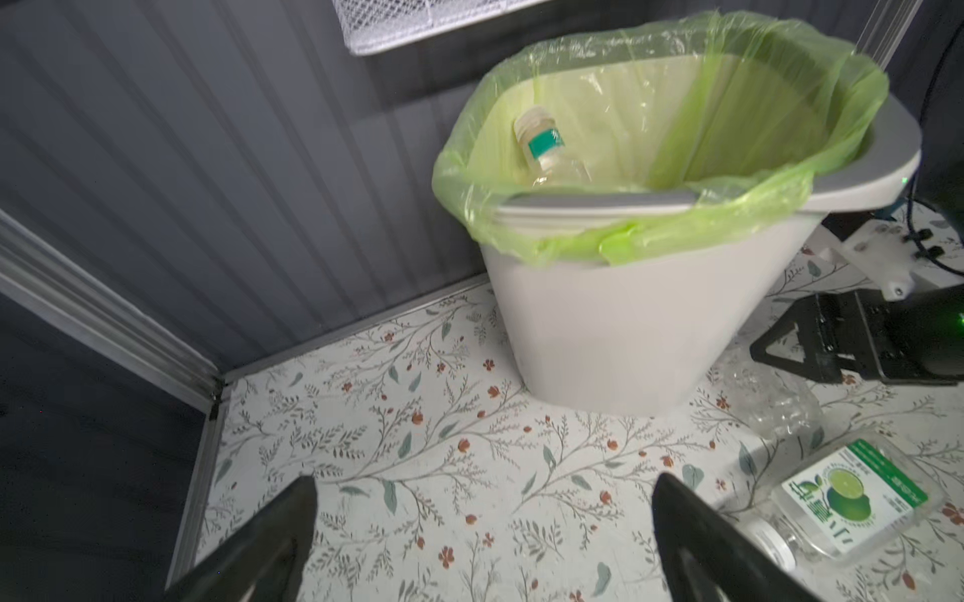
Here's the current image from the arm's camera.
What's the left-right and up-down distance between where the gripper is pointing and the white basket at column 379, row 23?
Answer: Move 7.3 cm to the left and 14.8 cm up.
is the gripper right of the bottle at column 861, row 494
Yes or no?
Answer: No.
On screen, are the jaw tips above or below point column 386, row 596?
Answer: In the frame, the jaw tips are above point column 386, row 596.
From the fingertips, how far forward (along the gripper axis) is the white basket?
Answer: 25.2 cm or so.
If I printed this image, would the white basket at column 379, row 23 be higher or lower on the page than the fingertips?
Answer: The white basket at column 379, row 23 is higher in the image.
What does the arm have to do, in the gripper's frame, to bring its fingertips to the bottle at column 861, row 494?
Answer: In the gripper frame, the offset from the fingertips to the bottle at column 861, row 494 is 32.3 cm to the right, 17.7 cm down and 12.2 cm forward.
